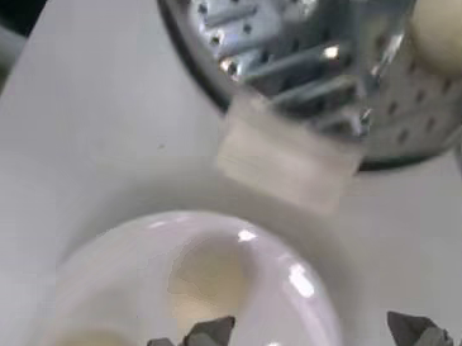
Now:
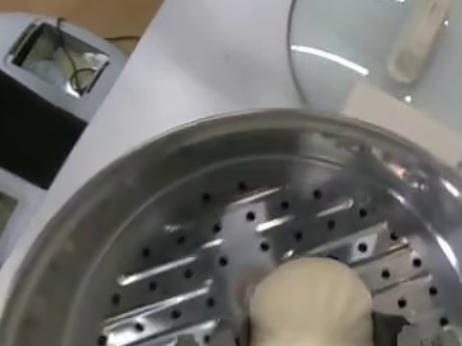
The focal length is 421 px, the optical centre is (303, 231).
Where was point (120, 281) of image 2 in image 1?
out of view
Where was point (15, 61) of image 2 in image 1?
out of view
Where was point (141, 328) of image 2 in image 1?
out of view
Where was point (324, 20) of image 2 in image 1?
out of view
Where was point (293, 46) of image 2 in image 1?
out of view
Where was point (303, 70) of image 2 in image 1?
out of view
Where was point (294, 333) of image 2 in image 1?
out of view
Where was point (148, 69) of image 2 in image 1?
out of view
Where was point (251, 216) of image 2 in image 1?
out of view
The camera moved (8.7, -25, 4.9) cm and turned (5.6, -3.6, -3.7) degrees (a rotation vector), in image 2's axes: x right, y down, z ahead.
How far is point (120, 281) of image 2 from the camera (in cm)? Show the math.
Same point in image 1: out of view, so can't triangulate
Depth by eye ≈ 27.6 cm
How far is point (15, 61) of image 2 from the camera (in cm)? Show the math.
Same point in image 1: out of view, so can't triangulate
Depth by eye ≈ 95.3 cm
